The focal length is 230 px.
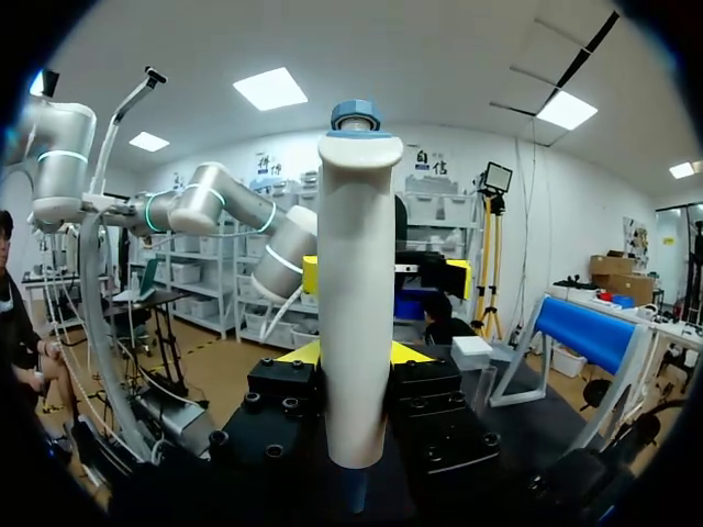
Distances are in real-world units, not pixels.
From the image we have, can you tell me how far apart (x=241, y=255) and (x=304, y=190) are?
1.038 metres

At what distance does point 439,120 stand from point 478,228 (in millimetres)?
1409

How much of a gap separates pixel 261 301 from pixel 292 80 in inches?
84.99

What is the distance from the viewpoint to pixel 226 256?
2.380 meters

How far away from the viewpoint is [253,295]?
2.178 m

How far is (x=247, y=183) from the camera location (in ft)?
9.099

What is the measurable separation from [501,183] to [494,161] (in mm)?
954

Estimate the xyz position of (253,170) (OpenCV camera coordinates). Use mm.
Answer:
(-1394, -1164, 2761)

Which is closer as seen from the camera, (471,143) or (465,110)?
(465,110)

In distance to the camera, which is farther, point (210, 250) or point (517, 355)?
point (210, 250)

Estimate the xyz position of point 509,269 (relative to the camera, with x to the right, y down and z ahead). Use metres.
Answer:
(1.725, 0.144, 2.210)

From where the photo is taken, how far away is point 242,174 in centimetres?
279.6

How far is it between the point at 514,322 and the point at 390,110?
280.9 cm

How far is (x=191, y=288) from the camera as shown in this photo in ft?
7.753

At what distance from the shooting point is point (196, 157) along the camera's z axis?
2.991 meters

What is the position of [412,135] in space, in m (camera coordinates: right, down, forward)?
(0.655, -1.419, 2.397)

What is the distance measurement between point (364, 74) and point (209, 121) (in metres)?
2.025

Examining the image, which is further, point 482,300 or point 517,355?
point 482,300

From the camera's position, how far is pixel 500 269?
223.1 cm

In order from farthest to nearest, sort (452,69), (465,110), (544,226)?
(544,226) → (465,110) → (452,69)

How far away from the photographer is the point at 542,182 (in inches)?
83.36

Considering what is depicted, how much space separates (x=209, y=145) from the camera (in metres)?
2.805

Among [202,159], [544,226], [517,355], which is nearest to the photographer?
[517,355]
